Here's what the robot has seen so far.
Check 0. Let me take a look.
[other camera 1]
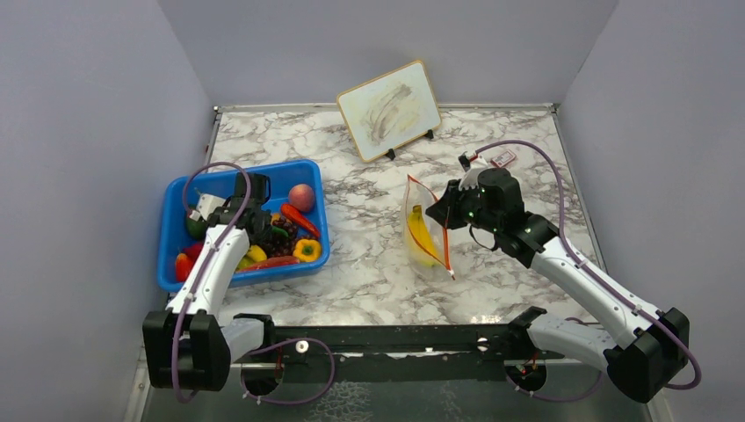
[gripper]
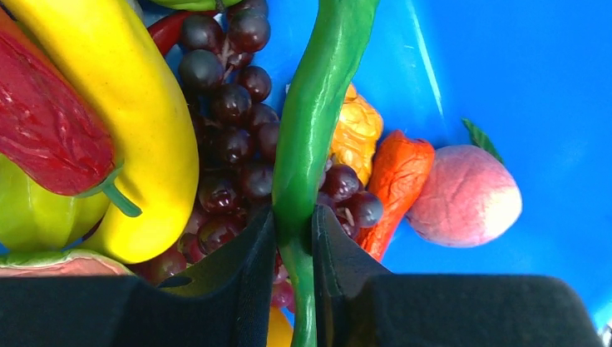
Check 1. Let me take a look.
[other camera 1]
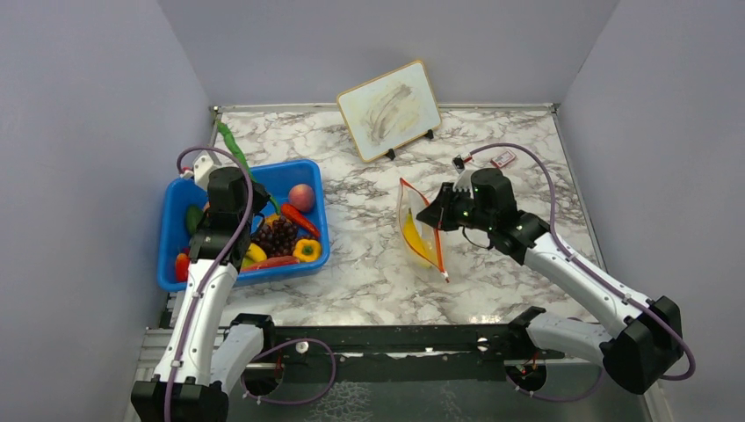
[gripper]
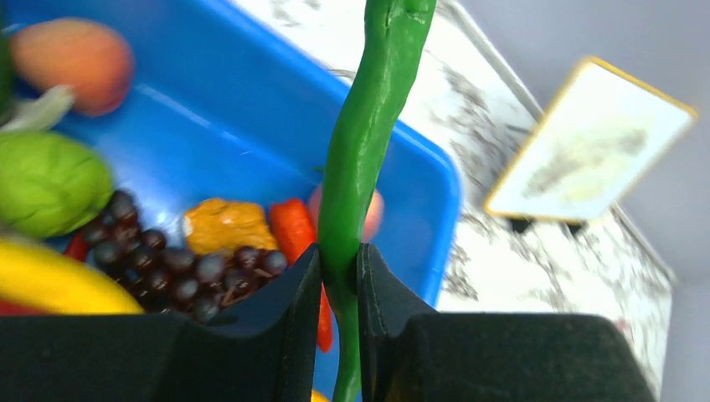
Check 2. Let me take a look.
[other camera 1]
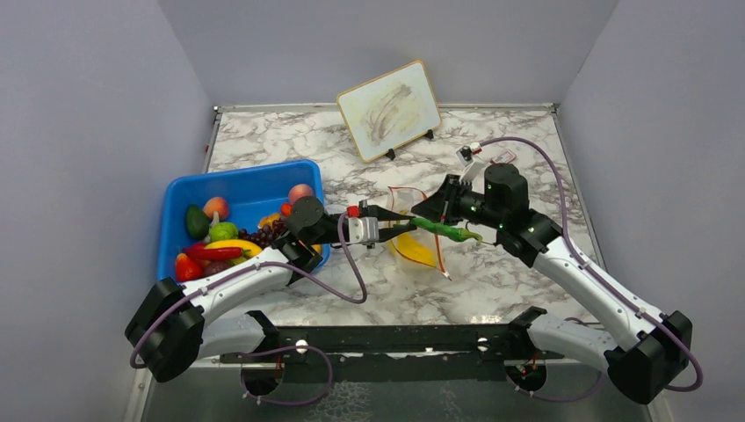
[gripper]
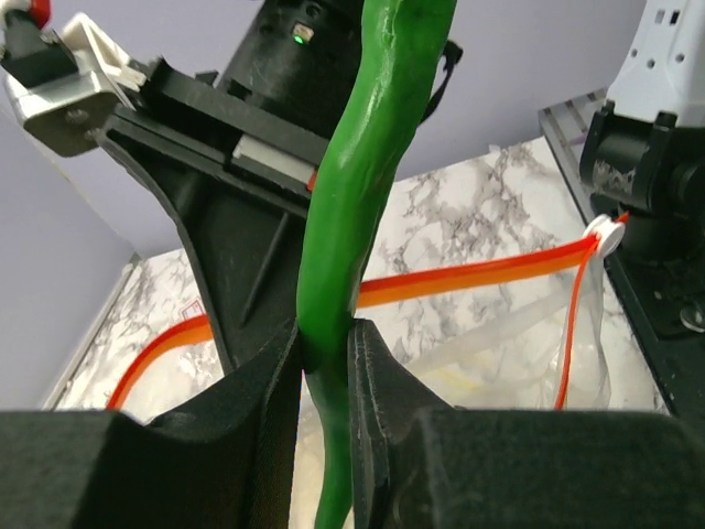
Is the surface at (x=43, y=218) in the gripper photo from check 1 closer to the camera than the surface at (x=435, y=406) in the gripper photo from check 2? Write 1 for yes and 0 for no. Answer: 0
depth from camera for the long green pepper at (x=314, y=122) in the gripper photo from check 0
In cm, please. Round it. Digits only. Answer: 12
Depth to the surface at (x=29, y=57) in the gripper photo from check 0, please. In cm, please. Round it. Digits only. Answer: 10
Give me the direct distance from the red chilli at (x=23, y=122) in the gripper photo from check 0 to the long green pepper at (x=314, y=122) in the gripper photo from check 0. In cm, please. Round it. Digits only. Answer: 8
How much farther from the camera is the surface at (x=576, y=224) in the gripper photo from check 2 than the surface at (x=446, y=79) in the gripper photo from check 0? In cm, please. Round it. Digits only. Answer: 27
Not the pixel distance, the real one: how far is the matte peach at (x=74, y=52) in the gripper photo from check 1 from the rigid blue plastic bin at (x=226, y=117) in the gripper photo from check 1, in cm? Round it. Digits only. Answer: 12
